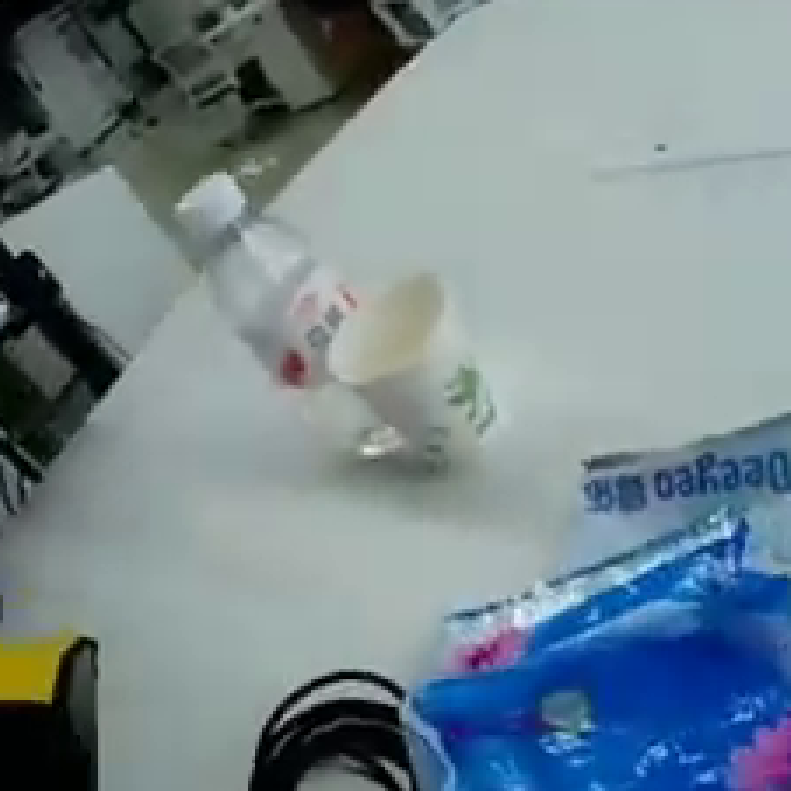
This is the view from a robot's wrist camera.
If the photo were rotated 180 degrees, which side of the bottle seen at x=278, y=295 would the cup seen at x=404, y=358 be on, left or right? left
Which direction, left or right, should a viewer glance to move from the bottle seen at x=278, y=295 over to the cup seen at x=404, y=358 in this picture? right
